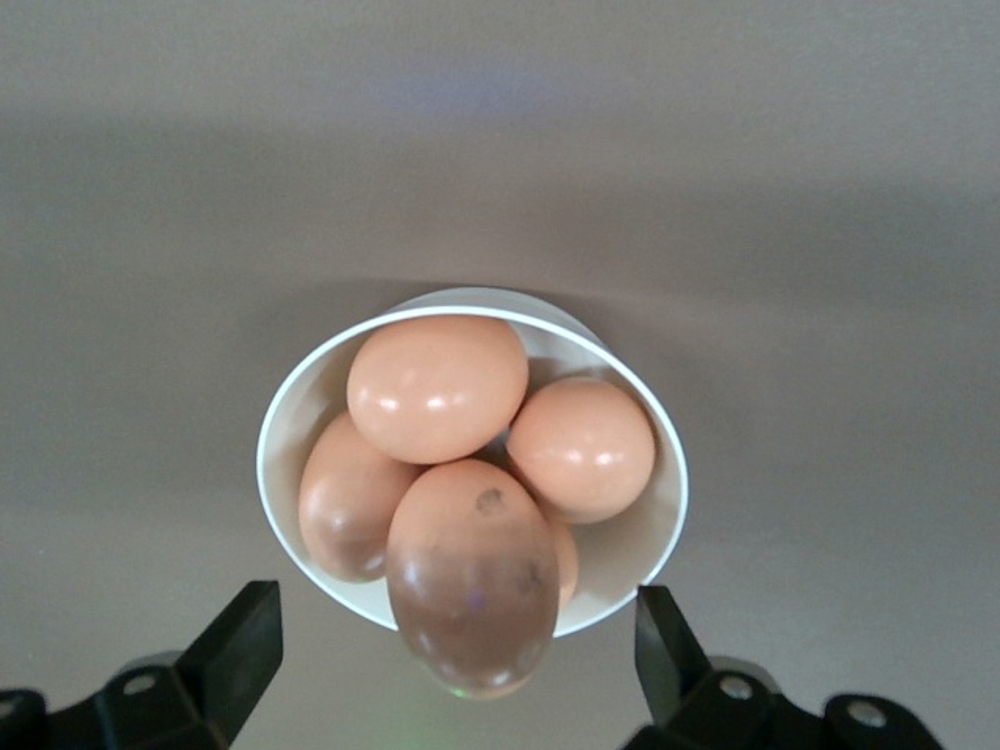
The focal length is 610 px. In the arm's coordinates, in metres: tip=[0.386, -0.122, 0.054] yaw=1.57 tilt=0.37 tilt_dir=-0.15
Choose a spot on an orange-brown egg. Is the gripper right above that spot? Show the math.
Orange-brown egg: pixel (582, 446)
Going straight down, the gripper lands at: (463, 597)
Error right in the picture ≈ 0.030 m
Error up in the picture ≈ 0.040 m
Picture right, in the arm's axes = (cos(yaw), sin(yaw)) = (cos(1.57), sin(1.57)) = (0.001, 1.000)
Picture up, in the arm's axes = (-sin(yaw), cos(yaw)) = (-1.000, 0.001)
Move = error right × picture right + error up × picture up = 0.030 × (0.001, 1.000) + 0.040 × (-1.000, 0.001) = (-0.040, 0.030) m
Target = tip + move = (0.386, -0.122) + (-0.040, 0.030) = (0.346, -0.092) m
Length of the move = √((-0.040)² + 0.030²) = 0.050 m
Lined up (within 0.02 m)? 0.050 ≥ 0.02, so no
